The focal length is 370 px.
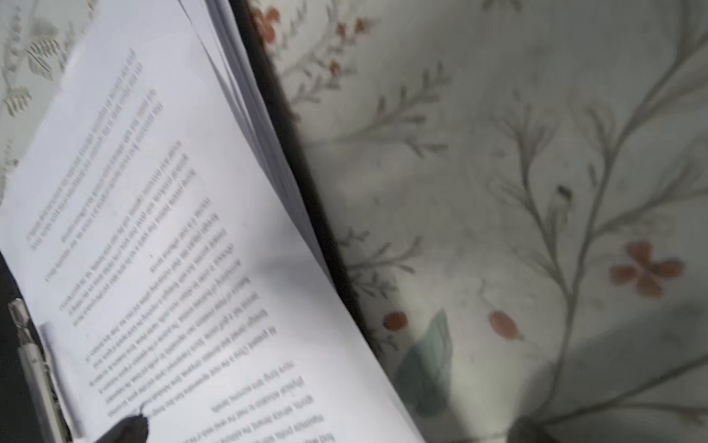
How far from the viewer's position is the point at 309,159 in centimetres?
12.4

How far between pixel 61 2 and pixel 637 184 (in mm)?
253

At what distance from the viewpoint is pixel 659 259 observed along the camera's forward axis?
8.5 cm

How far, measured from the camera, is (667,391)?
8.7 centimetres

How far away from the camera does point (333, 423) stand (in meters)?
0.128

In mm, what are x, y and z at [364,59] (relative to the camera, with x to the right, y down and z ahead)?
(3, -45, 111)

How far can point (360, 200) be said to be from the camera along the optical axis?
4.60 inches

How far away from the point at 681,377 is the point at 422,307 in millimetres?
59

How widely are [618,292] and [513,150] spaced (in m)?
0.039

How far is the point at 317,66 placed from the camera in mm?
118

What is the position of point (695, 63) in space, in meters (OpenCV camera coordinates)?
(0.068, -0.030, 0.080)

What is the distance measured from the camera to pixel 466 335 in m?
0.106

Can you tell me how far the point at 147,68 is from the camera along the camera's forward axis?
15.3 centimetres

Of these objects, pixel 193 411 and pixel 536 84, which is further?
pixel 193 411

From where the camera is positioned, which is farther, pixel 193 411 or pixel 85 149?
pixel 85 149

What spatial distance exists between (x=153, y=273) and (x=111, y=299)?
0.133 feet

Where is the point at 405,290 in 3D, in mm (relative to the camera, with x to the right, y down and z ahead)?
(15, 20, 113)

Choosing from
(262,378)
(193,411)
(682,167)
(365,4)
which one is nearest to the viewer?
(682,167)

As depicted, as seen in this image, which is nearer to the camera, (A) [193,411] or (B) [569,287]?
(B) [569,287]

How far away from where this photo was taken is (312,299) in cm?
12.7

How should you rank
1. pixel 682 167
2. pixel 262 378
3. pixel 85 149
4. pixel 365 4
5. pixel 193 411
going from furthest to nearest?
pixel 85 149 → pixel 193 411 → pixel 262 378 → pixel 365 4 → pixel 682 167

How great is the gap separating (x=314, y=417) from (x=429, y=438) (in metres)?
0.041

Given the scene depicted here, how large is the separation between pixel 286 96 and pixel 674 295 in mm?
115
